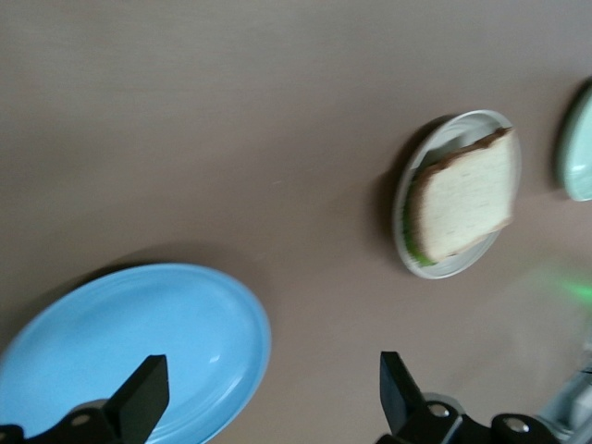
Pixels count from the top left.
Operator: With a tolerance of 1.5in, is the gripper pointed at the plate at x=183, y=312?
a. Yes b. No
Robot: b
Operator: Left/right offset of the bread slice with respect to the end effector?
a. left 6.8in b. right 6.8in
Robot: b
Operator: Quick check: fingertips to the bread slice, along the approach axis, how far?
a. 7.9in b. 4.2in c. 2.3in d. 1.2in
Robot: a
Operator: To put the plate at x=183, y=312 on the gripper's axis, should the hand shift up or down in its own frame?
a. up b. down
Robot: b
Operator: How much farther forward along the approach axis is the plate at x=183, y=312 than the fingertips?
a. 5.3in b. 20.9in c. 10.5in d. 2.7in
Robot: a
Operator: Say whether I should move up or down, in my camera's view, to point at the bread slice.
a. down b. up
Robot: b
